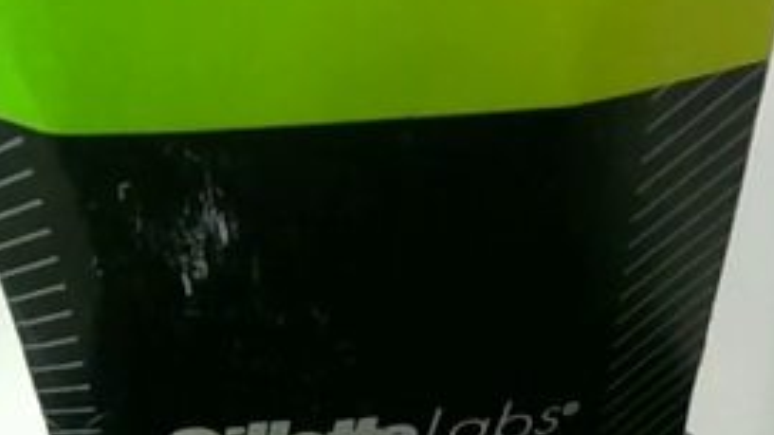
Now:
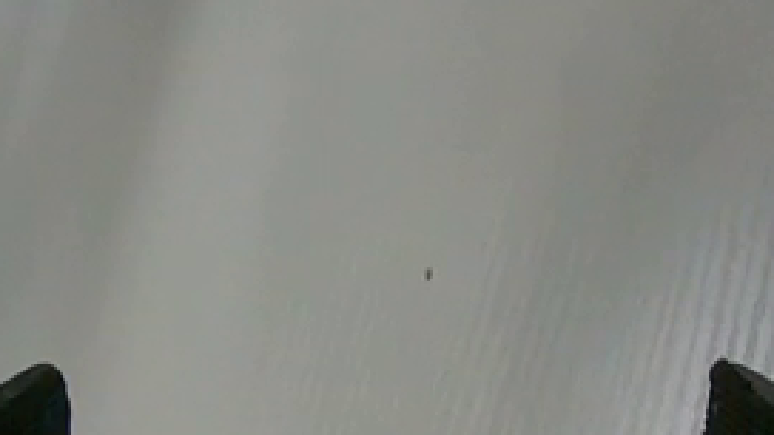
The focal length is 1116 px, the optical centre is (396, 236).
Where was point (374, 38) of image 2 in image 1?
hidden
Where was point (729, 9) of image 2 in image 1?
hidden
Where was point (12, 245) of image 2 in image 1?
out of view
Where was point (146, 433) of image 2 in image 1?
out of view
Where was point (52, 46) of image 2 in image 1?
hidden
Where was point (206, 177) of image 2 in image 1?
out of view
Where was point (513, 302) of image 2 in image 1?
out of view
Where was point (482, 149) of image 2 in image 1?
out of view
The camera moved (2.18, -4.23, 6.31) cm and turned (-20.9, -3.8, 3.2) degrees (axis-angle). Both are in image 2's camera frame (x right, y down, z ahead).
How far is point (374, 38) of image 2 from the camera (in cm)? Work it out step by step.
Match in image 1: hidden, so can't triangulate
Estimated depth: about 32.4 cm
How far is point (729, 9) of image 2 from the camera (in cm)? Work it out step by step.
Match in image 1: hidden, so can't triangulate
Estimated depth: about 25.8 cm
